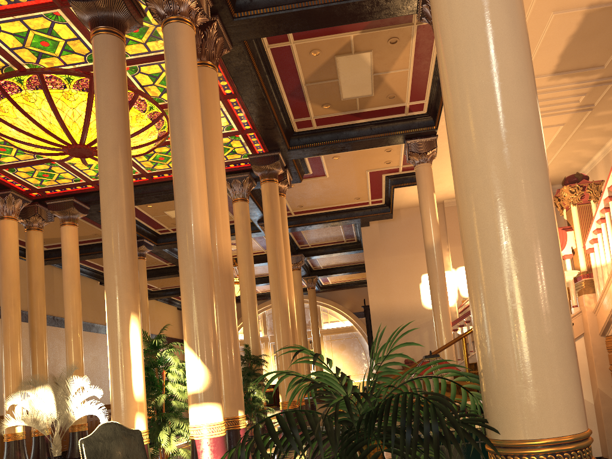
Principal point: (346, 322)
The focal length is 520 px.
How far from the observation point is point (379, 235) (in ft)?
53.5

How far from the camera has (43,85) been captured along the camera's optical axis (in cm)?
759

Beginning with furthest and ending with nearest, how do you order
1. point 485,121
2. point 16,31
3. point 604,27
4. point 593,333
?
point 604,27 → point 16,31 → point 593,333 → point 485,121

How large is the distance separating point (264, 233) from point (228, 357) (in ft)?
33.6

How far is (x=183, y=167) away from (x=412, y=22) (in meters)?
4.26

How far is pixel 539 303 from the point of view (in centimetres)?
178

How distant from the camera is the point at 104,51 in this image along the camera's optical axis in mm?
5769

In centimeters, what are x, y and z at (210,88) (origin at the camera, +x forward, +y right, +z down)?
(656, -177, -296)

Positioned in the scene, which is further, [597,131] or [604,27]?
[597,131]

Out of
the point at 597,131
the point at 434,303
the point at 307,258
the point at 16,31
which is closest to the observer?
the point at 16,31

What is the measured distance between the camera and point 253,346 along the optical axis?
11014 millimetres

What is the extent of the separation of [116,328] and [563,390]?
4834 mm

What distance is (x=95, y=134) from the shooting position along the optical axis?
8.53m

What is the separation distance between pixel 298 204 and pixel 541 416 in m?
13.5

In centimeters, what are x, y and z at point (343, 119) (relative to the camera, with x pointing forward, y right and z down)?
(1010, -12, -393)

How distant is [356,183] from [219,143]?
727 cm

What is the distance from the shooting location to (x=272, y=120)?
9205 millimetres

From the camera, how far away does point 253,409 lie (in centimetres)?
1011

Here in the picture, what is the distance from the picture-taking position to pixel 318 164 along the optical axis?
12.0m

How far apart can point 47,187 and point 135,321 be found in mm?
8003

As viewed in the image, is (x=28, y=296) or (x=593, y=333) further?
(x=28, y=296)

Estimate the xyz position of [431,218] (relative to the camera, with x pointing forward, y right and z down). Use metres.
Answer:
(10.51, 1.69, -2.10)

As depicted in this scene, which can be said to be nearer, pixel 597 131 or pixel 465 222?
pixel 465 222
